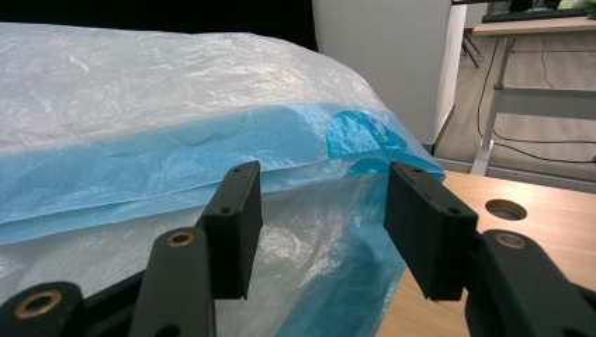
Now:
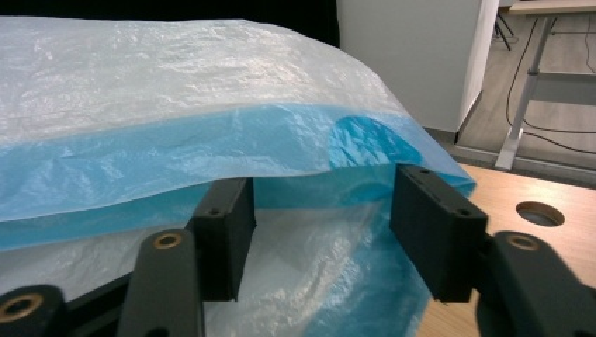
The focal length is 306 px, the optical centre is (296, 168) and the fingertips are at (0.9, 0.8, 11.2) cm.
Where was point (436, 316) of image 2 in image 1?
[415, 302]
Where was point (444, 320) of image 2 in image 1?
[424, 306]
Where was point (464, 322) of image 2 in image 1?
[445, 308]
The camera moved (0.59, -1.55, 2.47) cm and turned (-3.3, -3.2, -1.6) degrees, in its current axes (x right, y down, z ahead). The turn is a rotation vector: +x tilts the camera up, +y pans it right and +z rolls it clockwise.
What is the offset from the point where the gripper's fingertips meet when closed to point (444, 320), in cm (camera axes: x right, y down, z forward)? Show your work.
Same point in image 1: (424, 306)
Lens distortion: small
Without the rotation = (424, 306) rotated by (3.3, 3.2, 1.6) degrees = (437, 292)
Parallax in y = 292 - 320 = -28 px
Pixels from centre = 292 - 168 = 124 px
Depth = (focal length * move down - pixels from centre * move ahead) / parallax = (306 * (-1.55) - 124 * 2.47) / (-28) = (-474.3 - 306.28) / (-28) = -780.58 / (-28) = 27.9 cm
Right of the camera: about 13.7 cm
Down from the camera: about 14.0 cm
Offset = (right, down, depth) - fingertips = (13.7, 14.0, 27.9) - (0.9, 0.8, 11.2) = (12.8, 13.2, 16.7) cm
Between the fingers? no
